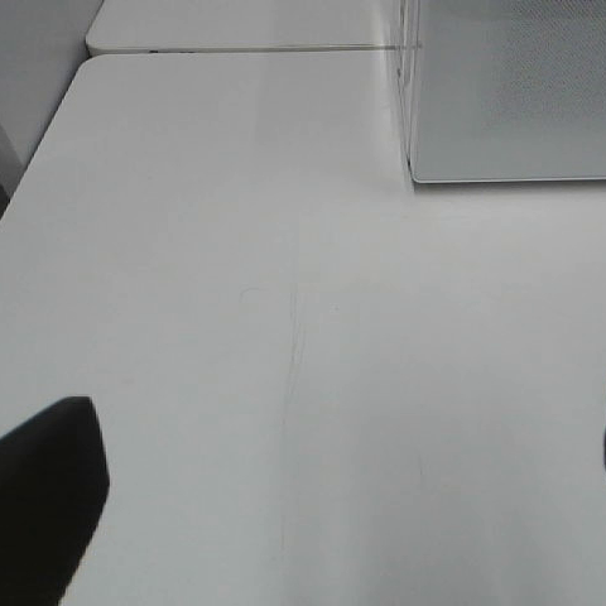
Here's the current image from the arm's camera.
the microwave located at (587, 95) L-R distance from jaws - 7 inches right
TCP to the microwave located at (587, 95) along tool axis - 15 inches
